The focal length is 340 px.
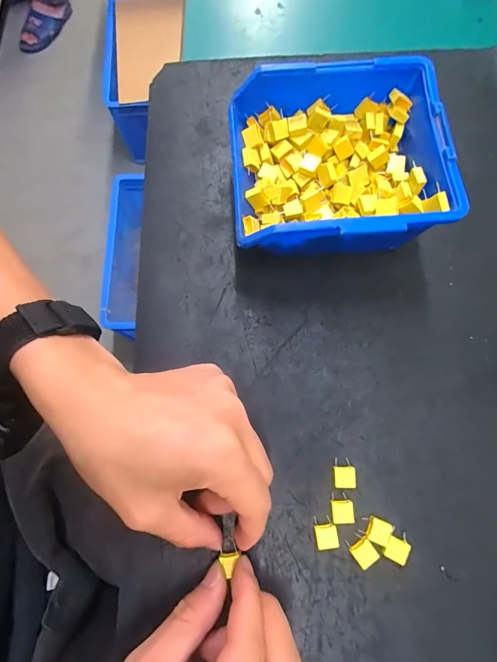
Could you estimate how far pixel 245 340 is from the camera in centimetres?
24.7

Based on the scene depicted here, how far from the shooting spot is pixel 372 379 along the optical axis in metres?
0.240

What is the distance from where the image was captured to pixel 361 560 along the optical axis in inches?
8.24

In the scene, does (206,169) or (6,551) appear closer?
(206,169)

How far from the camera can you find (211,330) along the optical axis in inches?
9.68

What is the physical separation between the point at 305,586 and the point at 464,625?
3.75 inches

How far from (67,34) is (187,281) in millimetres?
1496

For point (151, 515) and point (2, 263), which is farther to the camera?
point (2, 263)

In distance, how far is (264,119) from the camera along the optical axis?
9.69 inches

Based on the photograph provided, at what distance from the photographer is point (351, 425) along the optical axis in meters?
0.233

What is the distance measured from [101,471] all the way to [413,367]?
205mm

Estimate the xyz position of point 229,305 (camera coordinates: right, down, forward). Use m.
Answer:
(-0.014, -0.019, 0.252)

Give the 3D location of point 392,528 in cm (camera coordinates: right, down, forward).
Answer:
(8.9, 12.2, 21.3)

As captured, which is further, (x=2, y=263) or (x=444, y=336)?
(x=444, y=336)

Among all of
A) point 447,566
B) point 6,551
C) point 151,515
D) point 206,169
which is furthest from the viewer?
point 6,551

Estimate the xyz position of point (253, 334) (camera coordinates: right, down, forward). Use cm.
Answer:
(0.4, 0.3, 24.8)

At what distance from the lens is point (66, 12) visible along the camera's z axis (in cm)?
121.3

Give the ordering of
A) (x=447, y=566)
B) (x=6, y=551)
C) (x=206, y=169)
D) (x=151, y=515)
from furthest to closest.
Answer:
(x=6, y=551) > (x=206, y=169) > (x=447, y=566) > (x=151, y=515)

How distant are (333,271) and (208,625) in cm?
23.4

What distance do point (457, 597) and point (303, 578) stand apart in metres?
0.094

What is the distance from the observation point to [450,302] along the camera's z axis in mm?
251

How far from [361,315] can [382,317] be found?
0.051ft

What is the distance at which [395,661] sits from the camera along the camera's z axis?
20.0 centimetres
